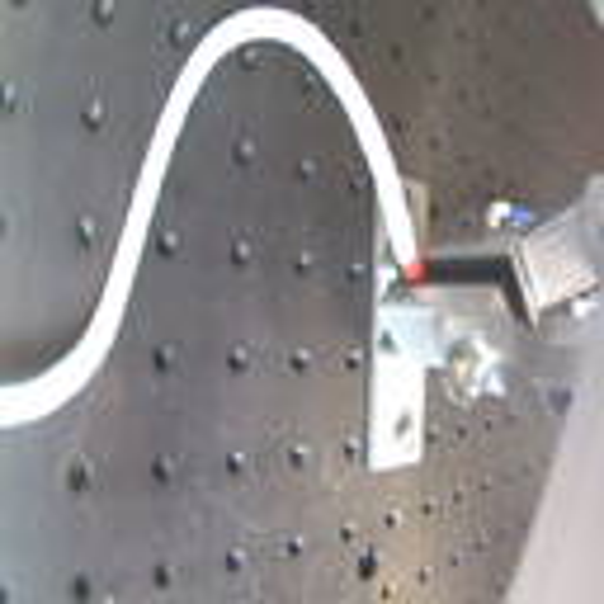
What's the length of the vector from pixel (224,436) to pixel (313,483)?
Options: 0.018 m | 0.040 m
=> 0.040 m
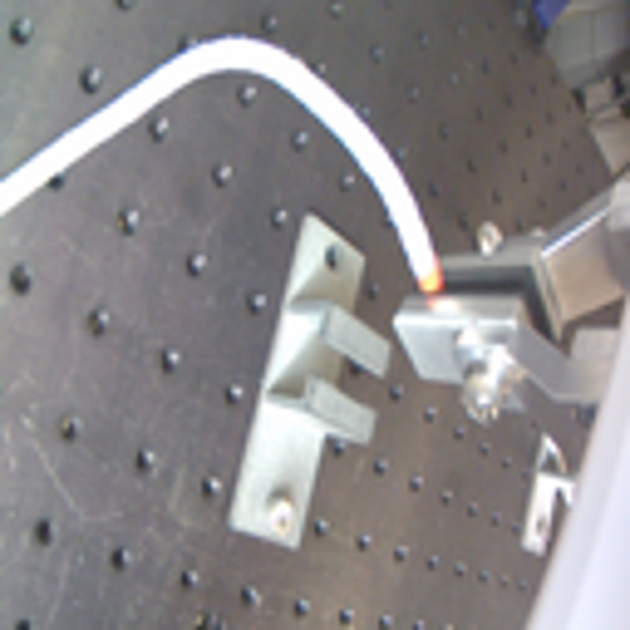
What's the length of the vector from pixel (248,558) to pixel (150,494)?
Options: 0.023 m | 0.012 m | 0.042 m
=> 0.042 m
